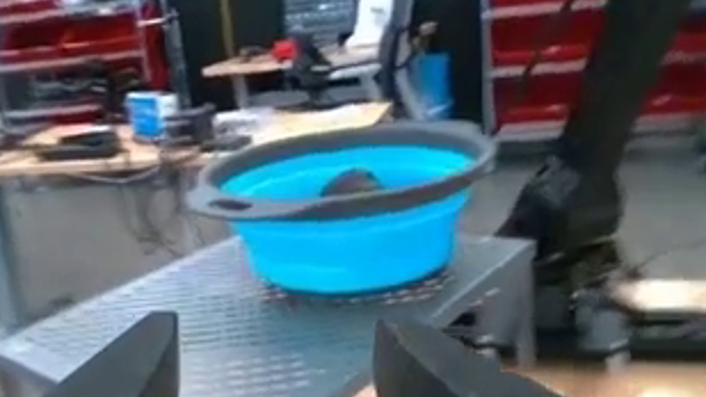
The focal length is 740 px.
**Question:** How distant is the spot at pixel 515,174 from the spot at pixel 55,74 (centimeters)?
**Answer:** 306.3

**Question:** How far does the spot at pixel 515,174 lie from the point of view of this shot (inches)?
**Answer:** 168.6

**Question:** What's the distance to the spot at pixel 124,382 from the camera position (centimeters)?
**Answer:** 7.7

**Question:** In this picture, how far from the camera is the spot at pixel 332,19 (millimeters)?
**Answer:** 4435

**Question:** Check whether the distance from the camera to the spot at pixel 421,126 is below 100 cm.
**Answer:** yes

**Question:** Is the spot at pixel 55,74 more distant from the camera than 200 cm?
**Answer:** yes

